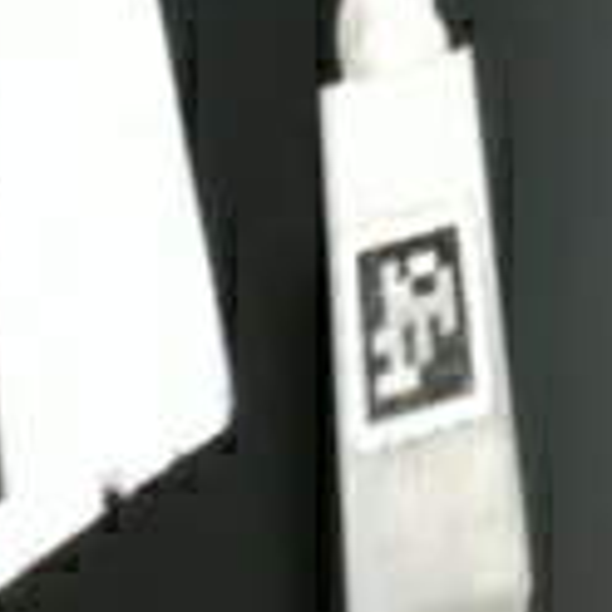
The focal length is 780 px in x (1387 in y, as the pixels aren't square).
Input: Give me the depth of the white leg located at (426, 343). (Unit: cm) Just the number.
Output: 13.8
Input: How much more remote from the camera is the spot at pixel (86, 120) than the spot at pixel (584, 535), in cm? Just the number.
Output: 5.0
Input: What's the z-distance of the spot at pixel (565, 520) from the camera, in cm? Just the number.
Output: 15.4
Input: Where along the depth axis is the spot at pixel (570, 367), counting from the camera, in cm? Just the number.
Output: 16.3
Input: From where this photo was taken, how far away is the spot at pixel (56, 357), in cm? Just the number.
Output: 18.6
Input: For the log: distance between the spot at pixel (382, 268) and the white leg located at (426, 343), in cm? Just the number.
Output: 1.2
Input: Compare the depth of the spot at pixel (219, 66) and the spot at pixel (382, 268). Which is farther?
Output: spot at pixel (219, 66)
